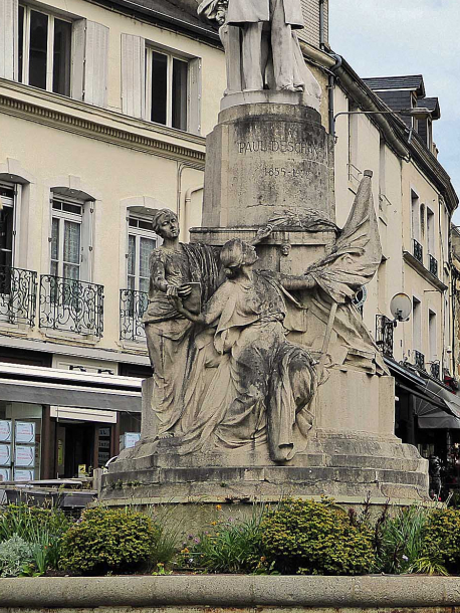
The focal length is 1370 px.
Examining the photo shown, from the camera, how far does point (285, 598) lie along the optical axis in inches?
381

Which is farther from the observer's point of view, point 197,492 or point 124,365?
point 124,365

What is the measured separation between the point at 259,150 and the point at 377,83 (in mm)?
30769

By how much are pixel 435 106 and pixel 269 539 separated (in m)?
36.1

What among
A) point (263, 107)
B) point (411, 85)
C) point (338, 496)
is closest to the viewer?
point (338, 496)

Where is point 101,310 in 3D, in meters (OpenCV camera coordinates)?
(-2.49, 0.07, 26.74)

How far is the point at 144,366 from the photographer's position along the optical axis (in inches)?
1075

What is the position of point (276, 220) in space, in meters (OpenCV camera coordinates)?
(0.48, -0.87, 13.94)

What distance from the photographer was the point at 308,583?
31.9ft

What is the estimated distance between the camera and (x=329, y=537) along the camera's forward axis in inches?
415

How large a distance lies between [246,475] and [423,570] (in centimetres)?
212

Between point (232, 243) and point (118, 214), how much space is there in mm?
14381

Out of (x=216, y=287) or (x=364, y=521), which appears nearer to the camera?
(x=364, y=521)

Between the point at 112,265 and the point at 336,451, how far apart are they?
1484 centimetres

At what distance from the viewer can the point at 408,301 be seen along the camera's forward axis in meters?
27.3

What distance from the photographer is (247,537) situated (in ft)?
35.8

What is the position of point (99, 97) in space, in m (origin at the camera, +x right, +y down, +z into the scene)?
(-2.58, -4.14, 27.36)

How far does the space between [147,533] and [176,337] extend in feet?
10.0

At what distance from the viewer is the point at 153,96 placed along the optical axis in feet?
94.4

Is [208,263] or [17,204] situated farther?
[17,204]

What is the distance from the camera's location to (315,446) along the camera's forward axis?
12909 millimetres

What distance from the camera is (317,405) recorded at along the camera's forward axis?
525 inches

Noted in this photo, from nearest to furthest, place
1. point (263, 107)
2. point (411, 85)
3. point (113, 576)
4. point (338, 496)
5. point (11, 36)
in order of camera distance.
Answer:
1. point (113, 576)
2. point (338, 496)
3. point (263, 107)
4. point (11, 36)
5. point (411, 85)
